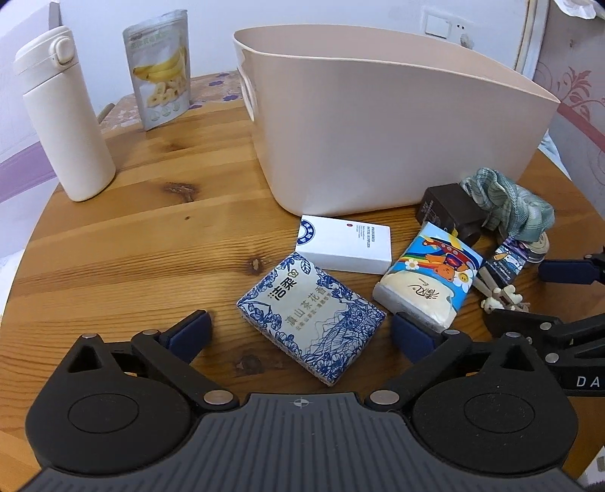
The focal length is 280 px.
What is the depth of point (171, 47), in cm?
27.2
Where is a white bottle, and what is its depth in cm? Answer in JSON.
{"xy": [74, 147], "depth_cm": 18.6}
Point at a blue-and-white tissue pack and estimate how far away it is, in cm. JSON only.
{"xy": [299, 306], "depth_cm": 13.8}
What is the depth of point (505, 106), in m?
0.14
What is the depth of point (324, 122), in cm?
13.3
